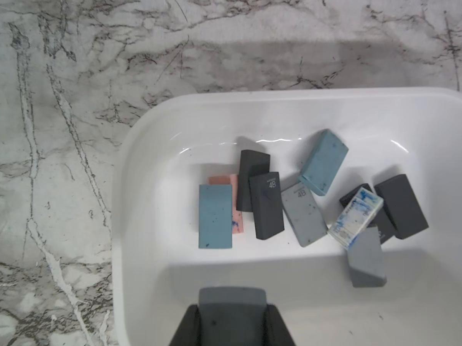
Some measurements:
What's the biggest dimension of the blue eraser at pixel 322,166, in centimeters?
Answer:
That's around 4.4 centimeters.
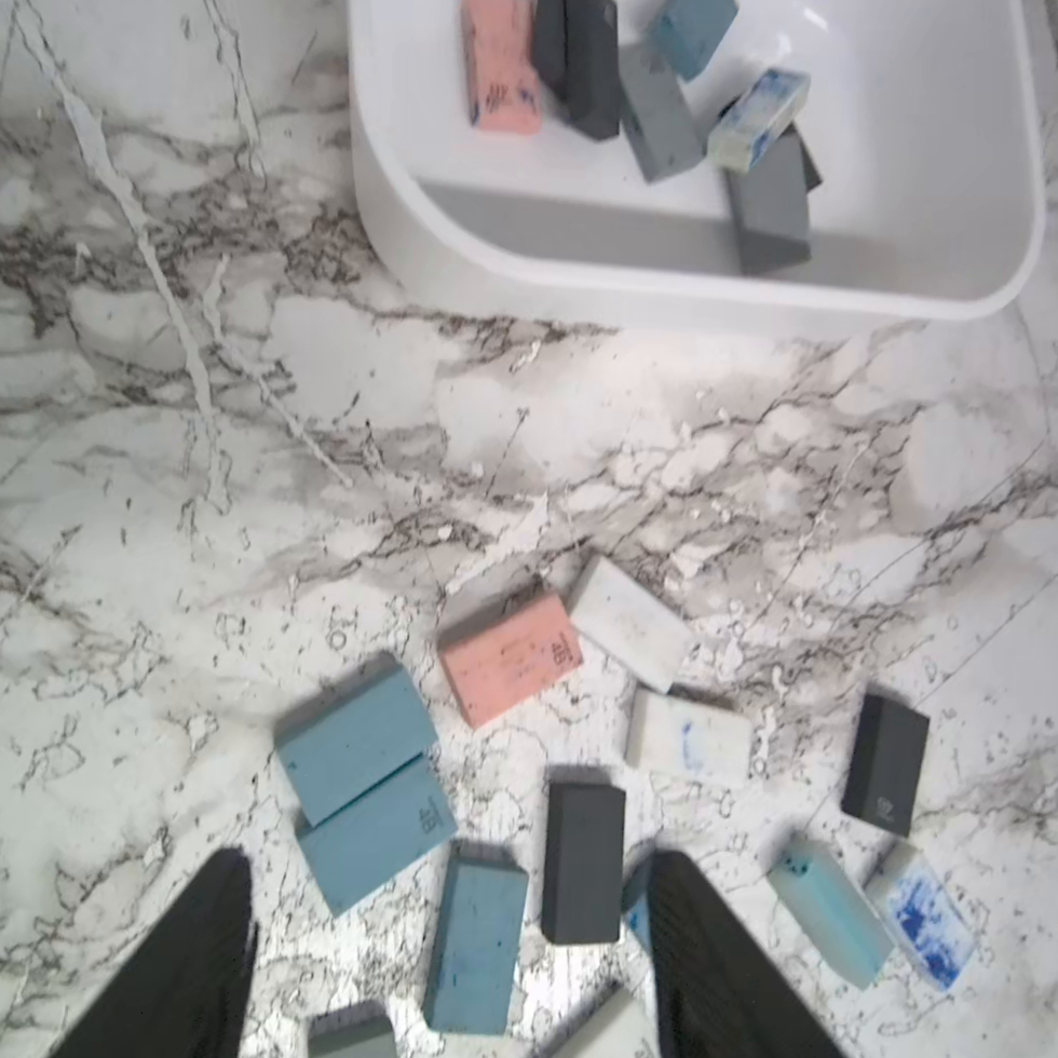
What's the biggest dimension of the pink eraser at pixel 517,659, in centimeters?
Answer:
That's around 4.3 centimeters.
